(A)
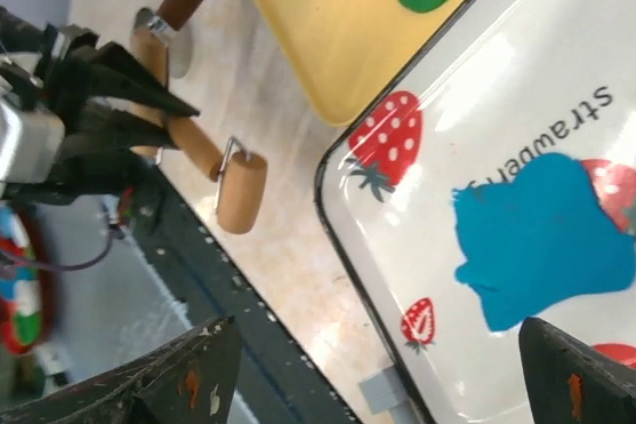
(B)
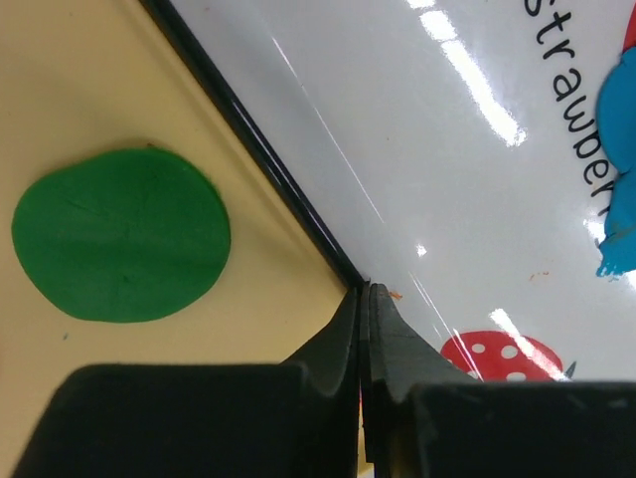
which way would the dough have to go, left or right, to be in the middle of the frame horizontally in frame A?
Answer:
Left
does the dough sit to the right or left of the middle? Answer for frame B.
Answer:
Left
